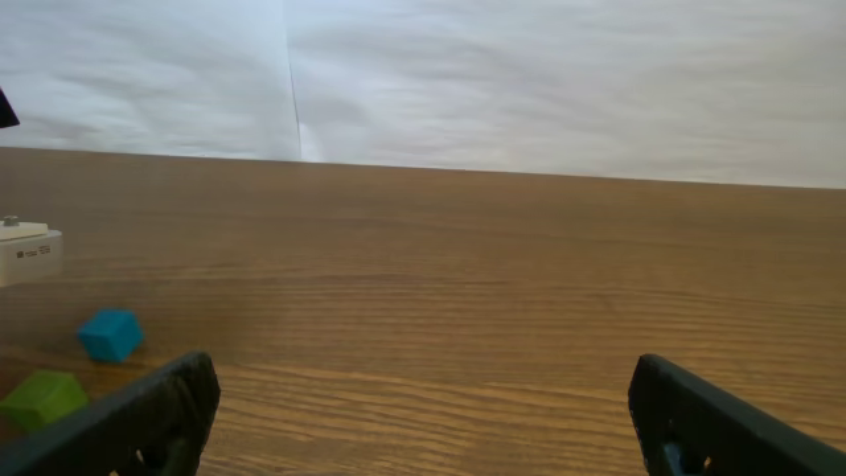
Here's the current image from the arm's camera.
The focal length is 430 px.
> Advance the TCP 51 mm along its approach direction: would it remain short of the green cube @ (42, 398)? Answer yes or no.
Yes
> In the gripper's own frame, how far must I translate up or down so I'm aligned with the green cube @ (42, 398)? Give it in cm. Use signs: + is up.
-13.2
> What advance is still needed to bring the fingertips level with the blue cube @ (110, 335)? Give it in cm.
16.3
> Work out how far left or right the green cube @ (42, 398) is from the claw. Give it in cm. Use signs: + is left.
23.0
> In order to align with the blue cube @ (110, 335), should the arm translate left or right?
left
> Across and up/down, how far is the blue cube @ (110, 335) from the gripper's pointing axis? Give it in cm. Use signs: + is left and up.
(22.7, -13.1)
